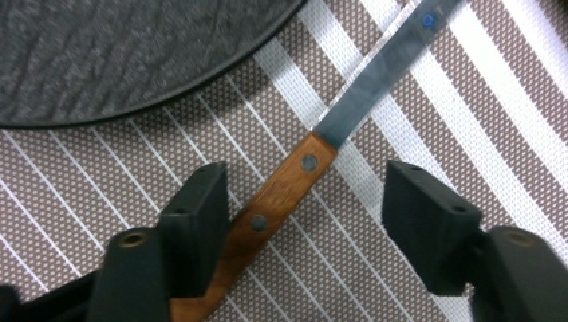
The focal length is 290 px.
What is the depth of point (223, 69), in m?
0.097
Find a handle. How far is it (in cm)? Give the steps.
Location: (257, 223)
Edges: (234, 218), (264, 242)
Size in pixels = √((264 - 234)² + (242 - 218)²) = 38 px
True size ≈ 1.4 cm
Depth = focal length × true size / size in pixels = 290 × 1.4 / 38 = 10.7 cm
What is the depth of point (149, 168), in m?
0.121
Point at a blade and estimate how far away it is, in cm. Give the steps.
Location: (405, 40)
Edges: (371, 52), (401, 77)
Size in pixels = √((401 - 371)² + (77 - 52)²) = 39 px
True size ≈ 1.7 cm
Depth = focal length × true size / size in pixels = 290 × 1.7 / 39 = 12.6 cm
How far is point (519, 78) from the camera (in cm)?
12.6
